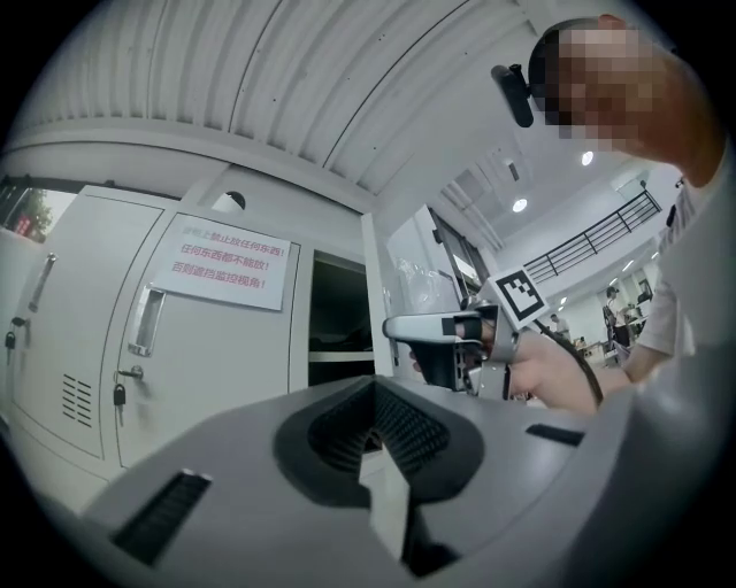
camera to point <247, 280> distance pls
Somewhere near 10.1 inches.
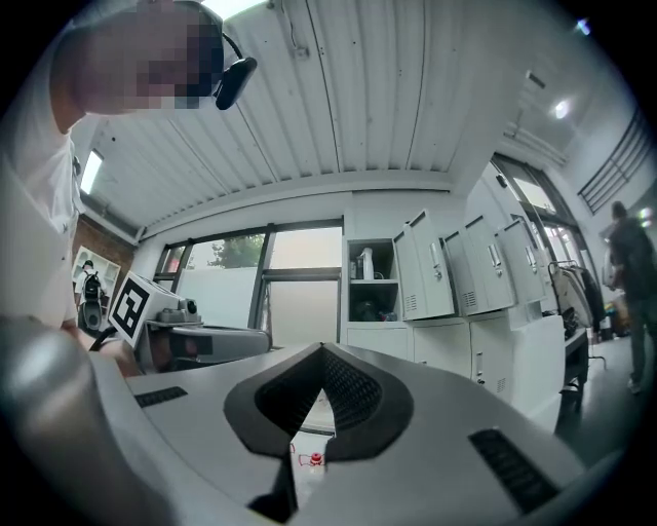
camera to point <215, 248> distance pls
Somewhere near 81.3 inches.
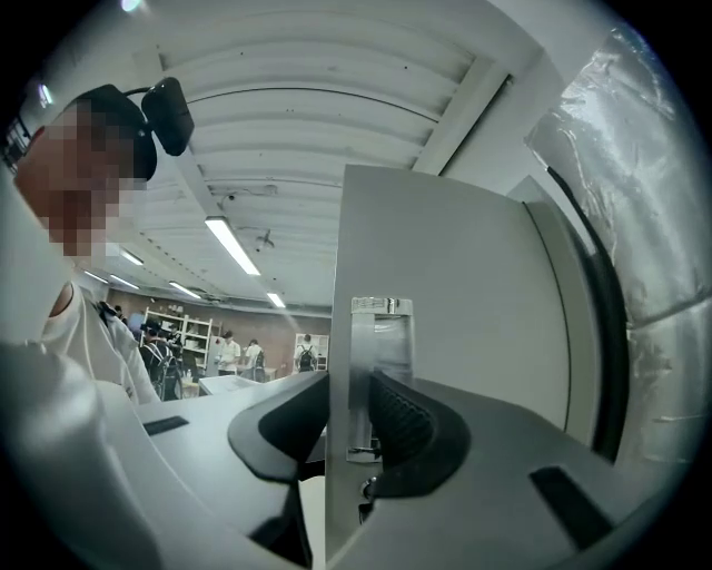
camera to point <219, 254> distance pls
Somewhere near 93.7 inches.
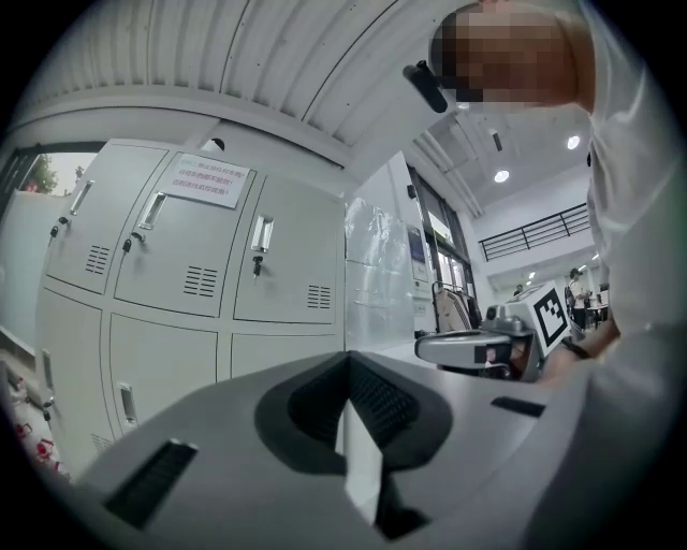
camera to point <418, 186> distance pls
Somewhere near 125.1 inches.
